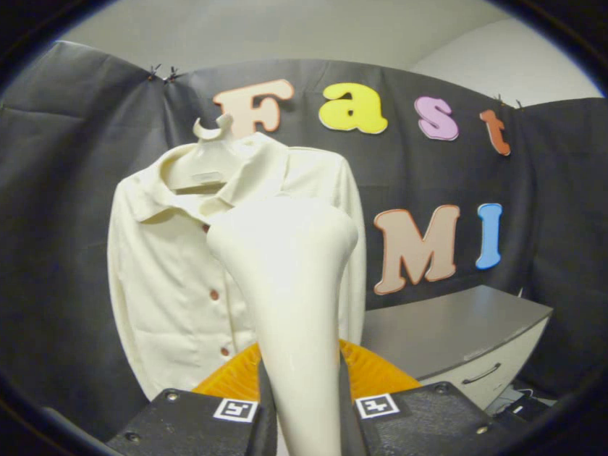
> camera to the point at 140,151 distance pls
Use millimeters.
Roughly 563 mm.
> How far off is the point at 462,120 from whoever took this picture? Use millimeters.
Roughly 721 mm from the viewpoint.
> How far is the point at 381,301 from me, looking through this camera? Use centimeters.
It's 72.4 cm away.
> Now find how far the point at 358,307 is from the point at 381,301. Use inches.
The distance is about 18.6 in.
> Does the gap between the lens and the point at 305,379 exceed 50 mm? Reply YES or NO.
YES
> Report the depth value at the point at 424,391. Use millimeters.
The camera is 58 mm from the point at 424,391.
